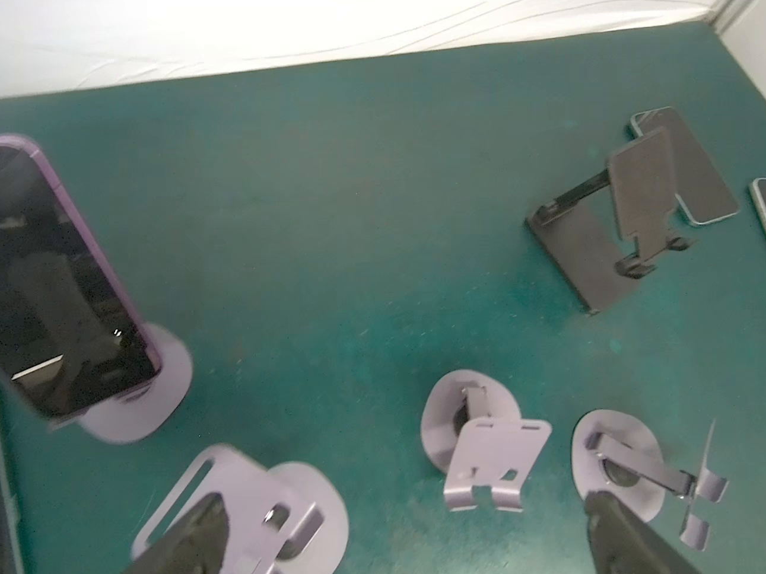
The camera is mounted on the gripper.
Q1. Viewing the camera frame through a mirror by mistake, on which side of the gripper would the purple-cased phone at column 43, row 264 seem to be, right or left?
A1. Right.

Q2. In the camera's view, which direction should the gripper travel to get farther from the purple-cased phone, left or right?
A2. Right.

